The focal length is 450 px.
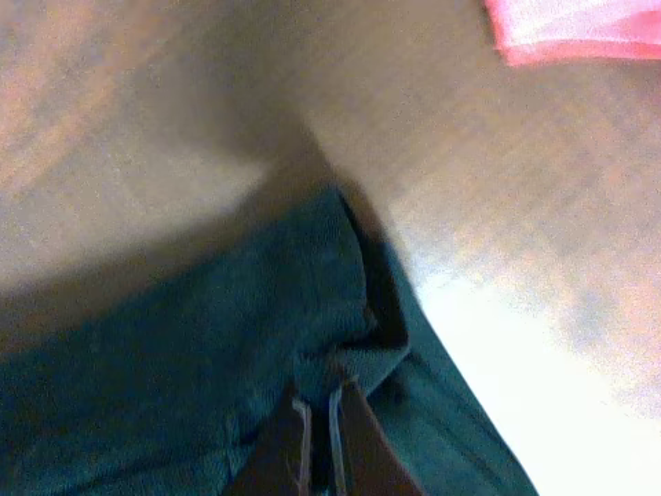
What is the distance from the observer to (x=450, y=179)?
0.165 metres

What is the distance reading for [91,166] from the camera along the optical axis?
16.6 centimetres

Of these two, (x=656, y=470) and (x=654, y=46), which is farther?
(x=656, y=470)

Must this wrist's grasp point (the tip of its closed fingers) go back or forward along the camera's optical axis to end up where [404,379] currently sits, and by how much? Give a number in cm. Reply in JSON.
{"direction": "forward", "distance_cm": 8.3}

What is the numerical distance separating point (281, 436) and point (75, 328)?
145mm

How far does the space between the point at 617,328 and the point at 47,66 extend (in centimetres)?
23.7

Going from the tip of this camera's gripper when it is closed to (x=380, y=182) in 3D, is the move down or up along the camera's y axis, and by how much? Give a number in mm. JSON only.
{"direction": "up", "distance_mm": 59}

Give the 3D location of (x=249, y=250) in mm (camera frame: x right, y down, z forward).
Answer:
(-31, 1, 169)

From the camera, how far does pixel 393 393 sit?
0.589 ft

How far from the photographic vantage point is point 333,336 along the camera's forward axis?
0.173 metres

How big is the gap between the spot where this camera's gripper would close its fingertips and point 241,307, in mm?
85

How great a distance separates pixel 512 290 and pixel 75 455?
19.0cm

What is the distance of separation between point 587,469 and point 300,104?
18.8 cm

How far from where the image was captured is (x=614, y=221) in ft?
0.548

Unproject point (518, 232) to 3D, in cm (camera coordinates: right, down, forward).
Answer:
(7.0, -0.6, 16.9)

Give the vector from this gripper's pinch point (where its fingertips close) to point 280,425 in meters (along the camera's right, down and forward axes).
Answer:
(-0.005, -0.005, -0.022)

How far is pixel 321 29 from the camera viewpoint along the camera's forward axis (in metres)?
0.156

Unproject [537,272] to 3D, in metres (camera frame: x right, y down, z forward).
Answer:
(0.079, 0.009, 0.171)

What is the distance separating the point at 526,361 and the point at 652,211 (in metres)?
0.072

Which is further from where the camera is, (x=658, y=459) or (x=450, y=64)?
(x=658, y=459)

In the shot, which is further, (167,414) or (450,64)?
(167,414)

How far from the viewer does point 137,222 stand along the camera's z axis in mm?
170

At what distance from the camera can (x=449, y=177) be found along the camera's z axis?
0.165 metres

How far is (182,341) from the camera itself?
176 mm

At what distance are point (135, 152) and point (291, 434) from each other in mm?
132
